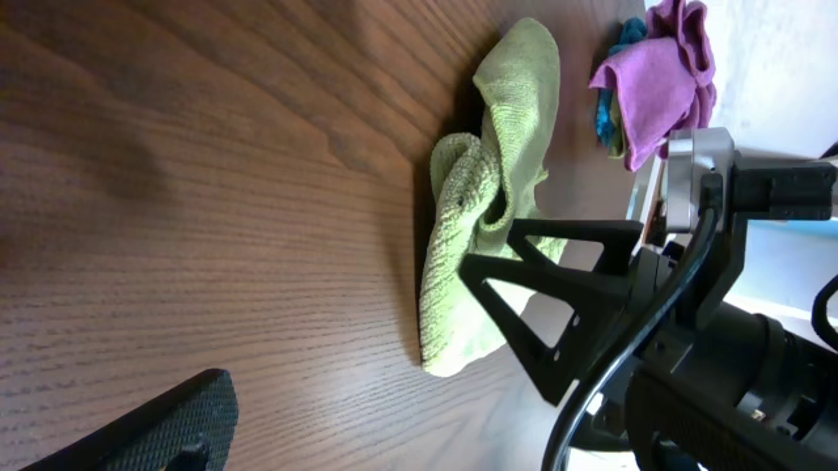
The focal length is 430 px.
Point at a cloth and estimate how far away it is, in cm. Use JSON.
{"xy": [487, 172], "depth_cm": 23.0}
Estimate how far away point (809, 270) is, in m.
2.410
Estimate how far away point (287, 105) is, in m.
0.155
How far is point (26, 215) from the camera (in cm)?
10.2
